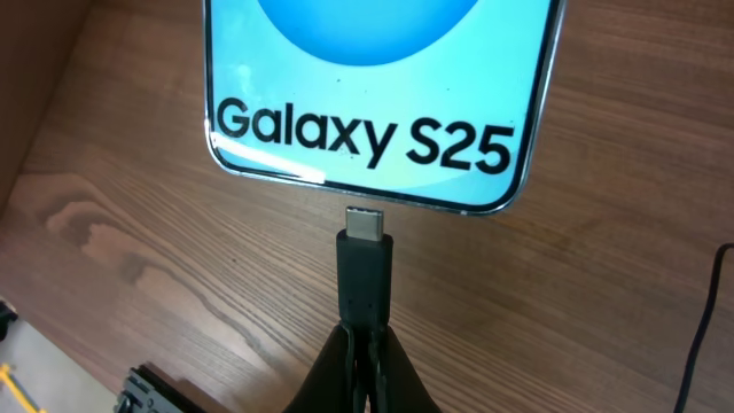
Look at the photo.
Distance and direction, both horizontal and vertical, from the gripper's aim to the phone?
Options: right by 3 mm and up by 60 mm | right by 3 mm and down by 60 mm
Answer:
right by 3 mm and up by 60 mm
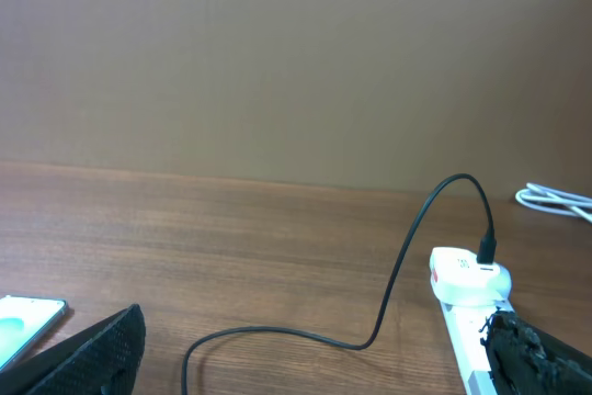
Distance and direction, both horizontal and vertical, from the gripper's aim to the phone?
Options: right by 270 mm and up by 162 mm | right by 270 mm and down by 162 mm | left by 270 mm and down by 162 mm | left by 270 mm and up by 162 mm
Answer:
left by 270 mm and down by 162 mm
